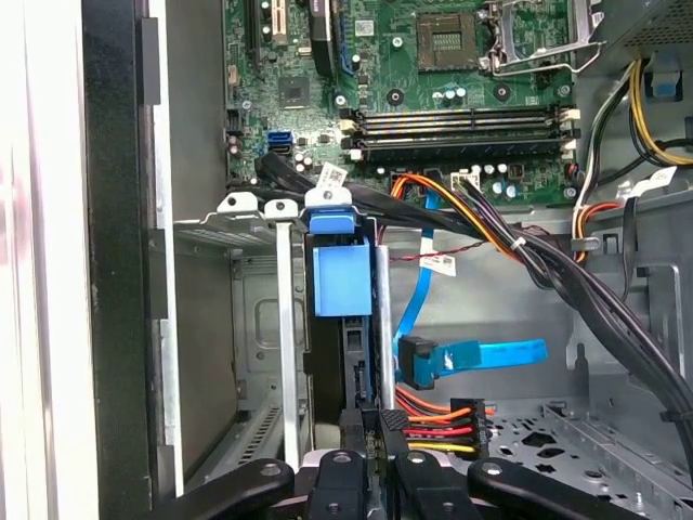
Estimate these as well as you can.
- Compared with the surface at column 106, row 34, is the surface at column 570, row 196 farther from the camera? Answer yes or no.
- Yes.
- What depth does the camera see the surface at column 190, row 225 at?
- 6.7 inches.
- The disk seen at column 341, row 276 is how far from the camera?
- 6.3 inches.
